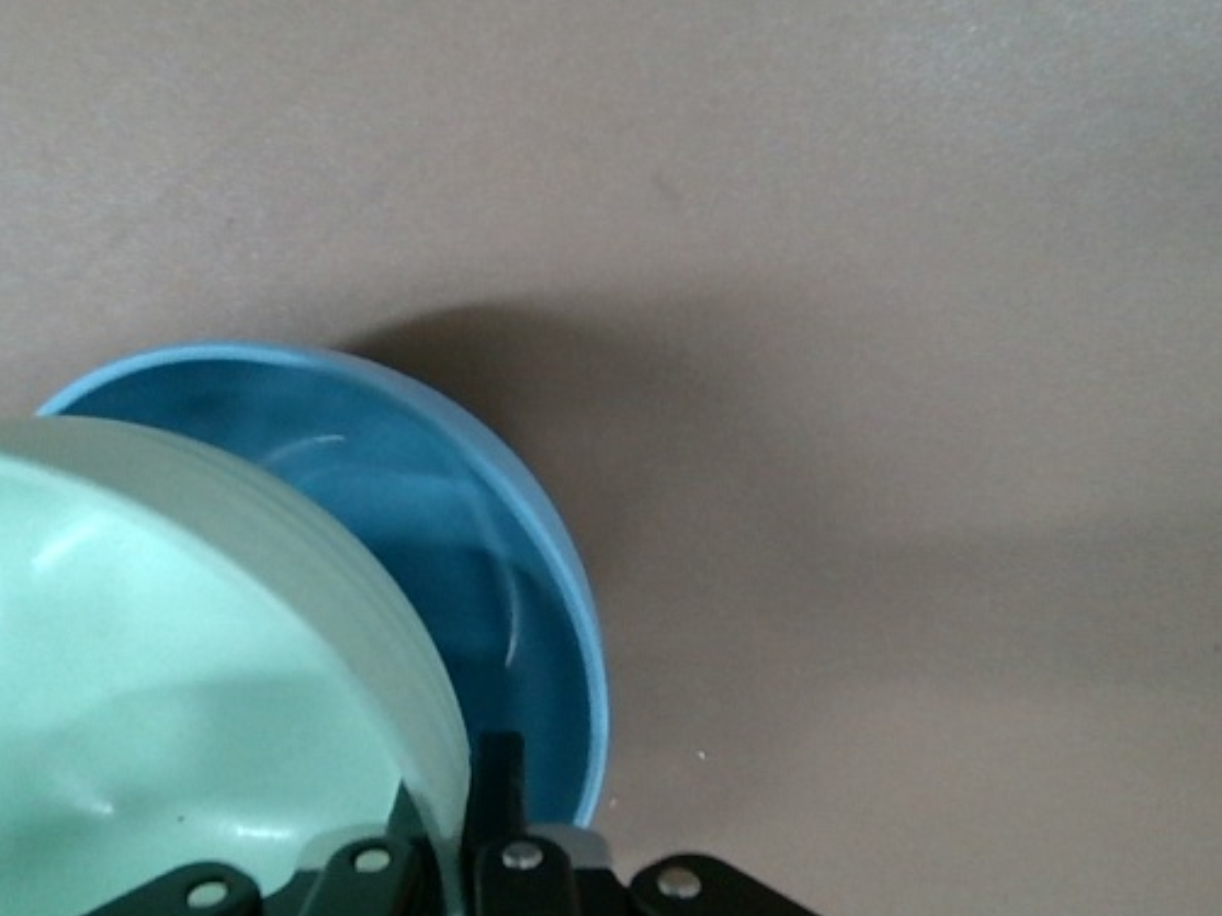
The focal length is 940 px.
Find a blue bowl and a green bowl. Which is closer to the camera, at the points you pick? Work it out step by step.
Blue bowl: pixel (414, 475), depth ≈ 21.0 cm
Green bowl: pixel (69, 657), depth ≈ 17.6 cm
Depths: 17.6 < 21.0
Answer: green bowl
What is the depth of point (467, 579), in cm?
21.3
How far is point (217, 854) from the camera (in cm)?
18.1
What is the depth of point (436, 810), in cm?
12.7
